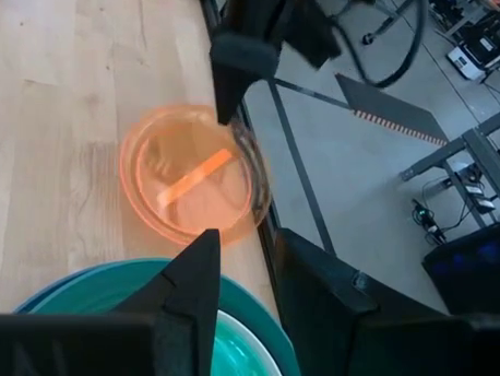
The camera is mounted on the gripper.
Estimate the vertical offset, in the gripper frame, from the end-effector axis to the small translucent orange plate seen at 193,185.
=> You'd move 9 centimeters down.
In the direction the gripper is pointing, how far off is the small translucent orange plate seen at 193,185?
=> Estimated 27 centimeters.
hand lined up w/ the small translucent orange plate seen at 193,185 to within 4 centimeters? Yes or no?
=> No
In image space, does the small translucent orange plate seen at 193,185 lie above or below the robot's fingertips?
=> In the photo, the small translucent orange plate seen at 193,185 is above the robot's fingertips.
